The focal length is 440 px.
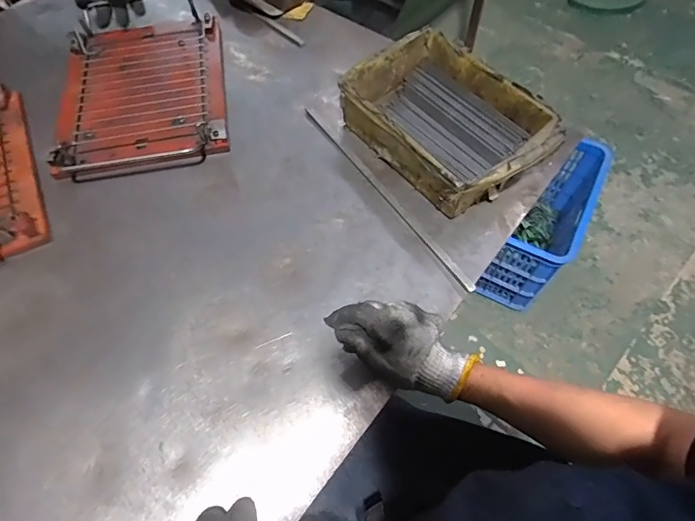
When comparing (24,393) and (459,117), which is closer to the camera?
(24,393)

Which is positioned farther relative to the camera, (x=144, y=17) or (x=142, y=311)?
(x=144, y=17)

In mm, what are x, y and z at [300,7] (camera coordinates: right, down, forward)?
(-83, -452, 783)

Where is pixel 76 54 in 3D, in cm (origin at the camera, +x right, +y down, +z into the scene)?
(-43.9, -33.3, 71.1)

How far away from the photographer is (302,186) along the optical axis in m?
0.596

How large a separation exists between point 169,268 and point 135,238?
0.231 ft

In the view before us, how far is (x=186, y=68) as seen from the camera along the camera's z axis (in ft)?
2.291

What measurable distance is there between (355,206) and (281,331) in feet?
0.616

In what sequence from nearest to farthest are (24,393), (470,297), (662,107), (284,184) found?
(24,393), (284,184), (470,297), (662,107)

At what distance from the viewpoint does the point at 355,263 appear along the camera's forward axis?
538 mm

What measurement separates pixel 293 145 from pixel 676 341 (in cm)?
116.9

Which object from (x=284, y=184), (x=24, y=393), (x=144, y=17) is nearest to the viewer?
(x=24, y=393)

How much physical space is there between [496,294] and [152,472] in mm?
1012

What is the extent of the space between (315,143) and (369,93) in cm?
10.9

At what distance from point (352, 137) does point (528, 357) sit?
0.853 meters

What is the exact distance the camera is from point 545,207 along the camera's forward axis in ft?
4.470

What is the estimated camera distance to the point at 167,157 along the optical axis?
600mm

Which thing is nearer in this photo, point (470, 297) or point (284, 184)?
point (284, 184)

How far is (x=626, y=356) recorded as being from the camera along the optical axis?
1.163 m

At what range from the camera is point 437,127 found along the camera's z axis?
0.622 m

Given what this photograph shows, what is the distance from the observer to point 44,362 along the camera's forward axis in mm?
487

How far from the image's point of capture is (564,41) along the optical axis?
1.833m

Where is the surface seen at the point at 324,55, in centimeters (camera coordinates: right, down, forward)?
(-3.8, -33.8, 72.3)
